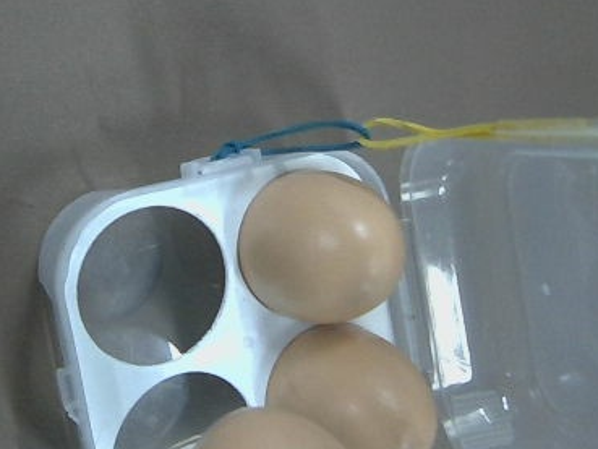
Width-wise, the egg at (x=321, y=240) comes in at five centimetres.
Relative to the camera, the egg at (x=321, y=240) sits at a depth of twenty centimetres.
